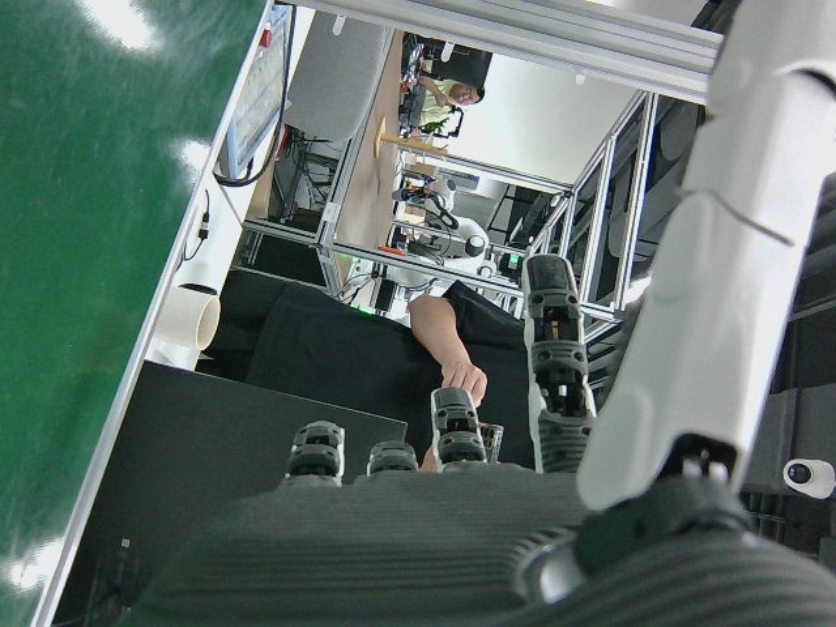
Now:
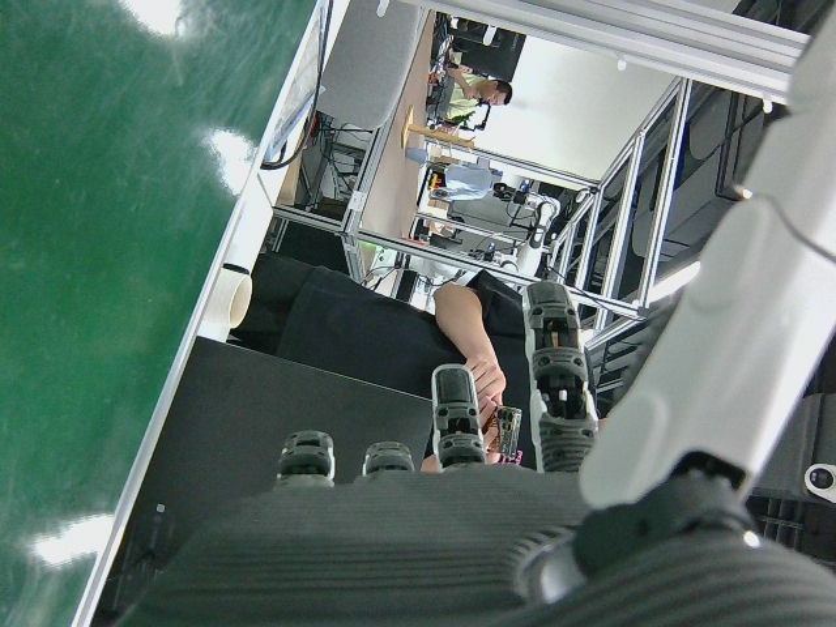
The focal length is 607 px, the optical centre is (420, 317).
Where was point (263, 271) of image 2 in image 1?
[232, 288]
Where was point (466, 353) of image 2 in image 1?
[444, 364]
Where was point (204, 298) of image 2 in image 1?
[142, 343]
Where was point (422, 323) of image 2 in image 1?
[398, 335]
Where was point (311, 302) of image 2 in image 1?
[283, 319]
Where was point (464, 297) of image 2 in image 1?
[439, 307]
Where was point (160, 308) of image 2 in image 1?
[87, 362]
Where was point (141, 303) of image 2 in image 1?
[63, 360]
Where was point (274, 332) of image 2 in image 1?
[246, 350]
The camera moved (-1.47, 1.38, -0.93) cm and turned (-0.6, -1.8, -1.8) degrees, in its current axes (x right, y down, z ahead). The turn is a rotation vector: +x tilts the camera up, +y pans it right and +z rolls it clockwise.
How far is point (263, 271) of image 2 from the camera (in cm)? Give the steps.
In image 1: (232, 288)
Lens distortion: small
With the camera's turn undone = (232, 288) rotated by (0.6, 1.8, 1.8) degrees = (254, 276)
Disparity in x = 254 - 263 = -9 px, too small to triangulate
Depth by eye: about 124.8 cm
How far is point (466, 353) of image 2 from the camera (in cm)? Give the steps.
In image 1: (444, 364)
Lens distortion: small
With the camera's turn undone = (444, 364) rotated by (0.6, 1.8, 1.8) degrees = (462, 359)
Disparity in y = 359 - 353 = 6 px, too small to triangulate
Depth by eye: about 119.7 cm
